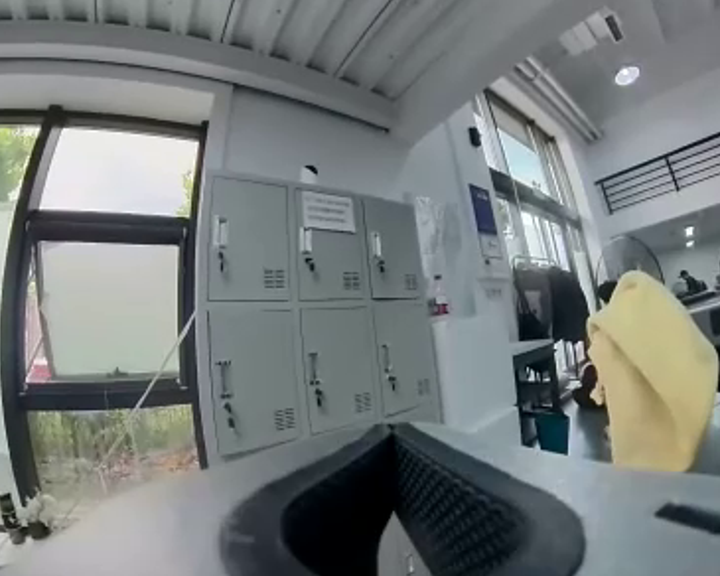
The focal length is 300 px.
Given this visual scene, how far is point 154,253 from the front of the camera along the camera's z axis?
148.8cm

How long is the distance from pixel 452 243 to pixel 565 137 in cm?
571.6

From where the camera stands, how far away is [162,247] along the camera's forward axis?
4.959ft

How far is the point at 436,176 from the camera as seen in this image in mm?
2250

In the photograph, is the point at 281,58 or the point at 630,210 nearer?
the point at 281,58

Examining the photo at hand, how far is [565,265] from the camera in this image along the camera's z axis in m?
3.995

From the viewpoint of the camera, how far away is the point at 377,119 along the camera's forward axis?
1.936m

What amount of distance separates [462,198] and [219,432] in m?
2.348

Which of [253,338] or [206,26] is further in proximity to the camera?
[206,26]

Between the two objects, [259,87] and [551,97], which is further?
[551,97]

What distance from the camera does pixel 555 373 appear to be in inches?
77.12

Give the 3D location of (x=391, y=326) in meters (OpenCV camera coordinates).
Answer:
(0.126, 0.156, 1.189)

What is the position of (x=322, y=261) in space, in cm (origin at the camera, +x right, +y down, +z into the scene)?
(-13.8, -9.8, 109.2)

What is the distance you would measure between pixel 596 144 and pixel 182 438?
832.9 centimetres

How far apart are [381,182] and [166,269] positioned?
141.6 cm

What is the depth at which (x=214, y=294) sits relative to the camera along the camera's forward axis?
87.8 cm

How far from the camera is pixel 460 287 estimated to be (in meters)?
1.563

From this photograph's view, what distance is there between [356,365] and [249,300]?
43.9 centimetres

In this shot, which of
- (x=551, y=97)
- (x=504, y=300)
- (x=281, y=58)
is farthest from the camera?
(x=551, y=97)

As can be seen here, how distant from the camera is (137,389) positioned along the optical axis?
4.110ft

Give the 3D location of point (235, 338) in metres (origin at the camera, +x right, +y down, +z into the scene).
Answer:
(-0.382, 0.155, 0.884)

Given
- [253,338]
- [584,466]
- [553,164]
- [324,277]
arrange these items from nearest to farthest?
[584,466], [253,338], [324,277], [553,164]

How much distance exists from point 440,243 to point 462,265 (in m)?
0.274
